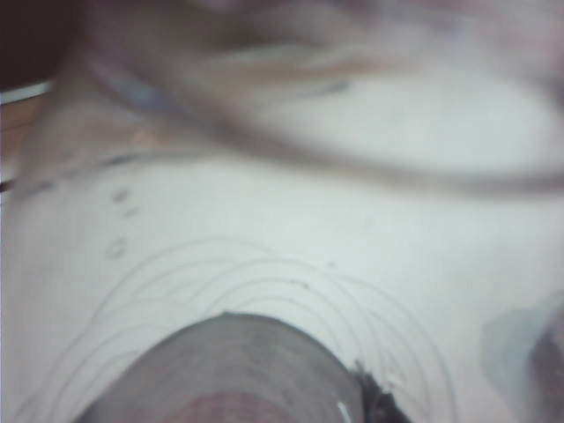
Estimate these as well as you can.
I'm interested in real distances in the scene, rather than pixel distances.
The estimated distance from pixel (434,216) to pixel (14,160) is 37.6 cm.
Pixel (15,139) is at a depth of 38.1 cm.
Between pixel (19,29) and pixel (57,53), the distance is 3.9 cm.
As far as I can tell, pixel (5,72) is 37.7 cm from the camera.
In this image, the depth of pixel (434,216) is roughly 34.8 cm.
